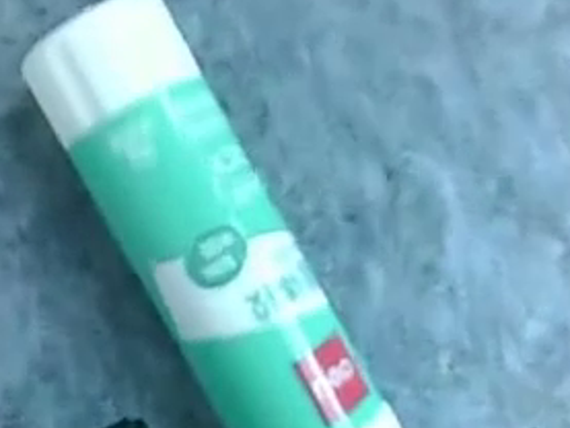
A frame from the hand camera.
Operator: Can you tell how far the surface at (499,373) is from the camera, in cm? Just the number.
Robot: 13.7
Operator: What's the depth to the surface at (99,276), in cm? Just the number.
Robot: 12.7
Operator: How much distance separates the camera from the surface at (501,235), in cm? Just the number.
Robot: 13.8
Operator: If you stretched a string from the surface at (50,252) straight to the surface at (499,373), how long would it be, in cm? Just the number.
Robot: 6.7
Operator: Estimate the true distance between the surface at (87,225) and the surface at (99,276). Measure in cm. Just the number.
Robot: 0.7
Operator: The surface at (501,235) is how far from the surface at (352,284), in cm? Just the number.
Robot: 2.3
